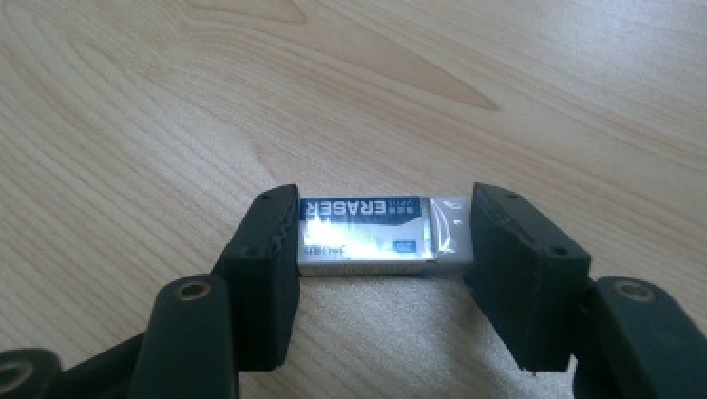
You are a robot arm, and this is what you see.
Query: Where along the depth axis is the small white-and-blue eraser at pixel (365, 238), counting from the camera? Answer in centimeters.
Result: 9.1
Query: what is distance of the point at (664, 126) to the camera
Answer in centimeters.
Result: 12.7
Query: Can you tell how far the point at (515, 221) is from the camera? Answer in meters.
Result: 0.077
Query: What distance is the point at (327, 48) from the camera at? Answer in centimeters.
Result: 14.0
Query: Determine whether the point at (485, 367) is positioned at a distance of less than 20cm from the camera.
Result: Yes
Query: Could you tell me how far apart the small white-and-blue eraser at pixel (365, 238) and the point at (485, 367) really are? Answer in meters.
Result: 0.045
